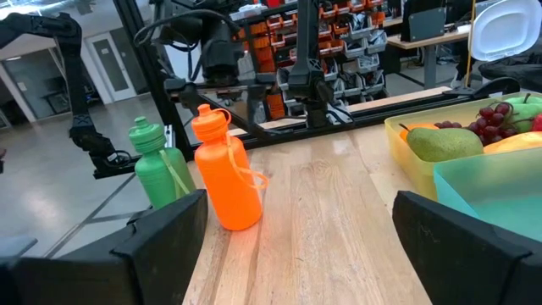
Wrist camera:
### please estimate depth for the spot at (285, 62)
Approximately 225.2 centimeters

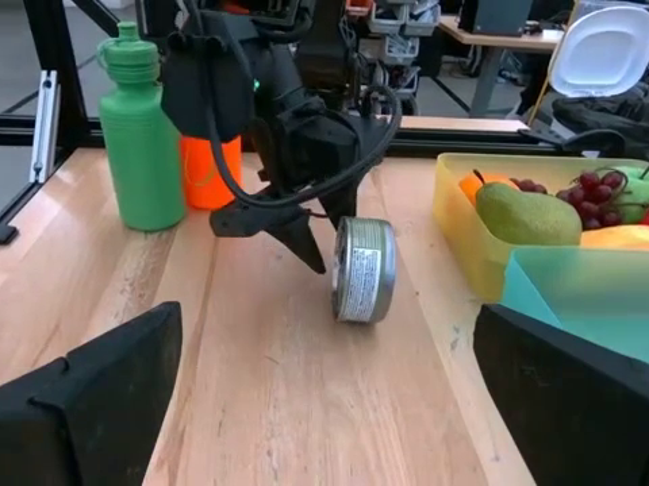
### please estimate depth for the spot at (633, 53)
Approximately 192.8 centimeters

